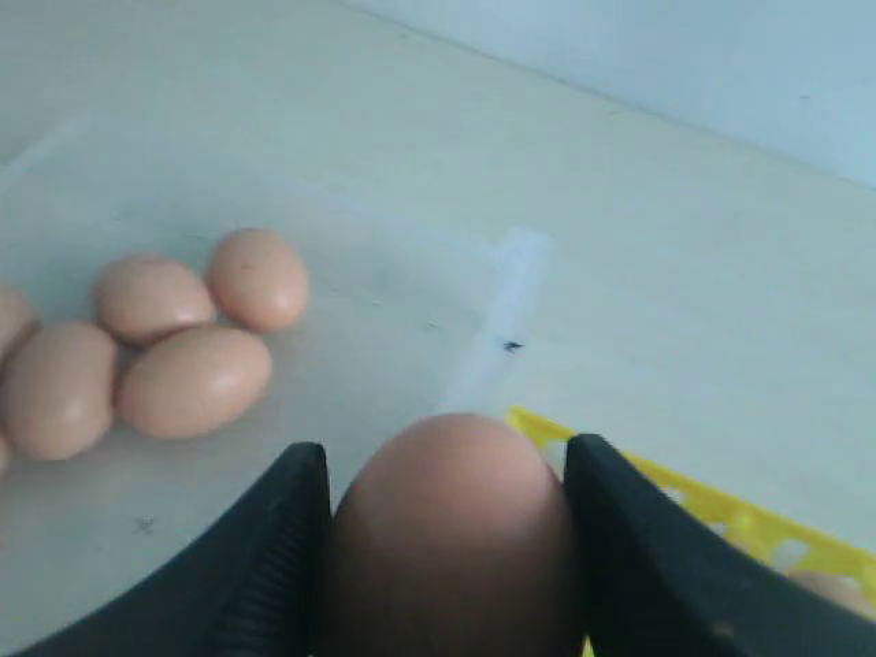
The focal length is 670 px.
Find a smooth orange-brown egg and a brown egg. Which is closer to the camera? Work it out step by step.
Smooth orange-brown egg: at (151, 297), depth ≈ 28.1 cm
Brown egg: at (452, 555), depth ≈ 9.0 cm
Comparison: 9.0 < 28.1
Closer to the camera: brown egg
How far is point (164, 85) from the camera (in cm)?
44.5
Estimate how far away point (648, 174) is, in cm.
42.5
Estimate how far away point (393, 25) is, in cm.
51.0
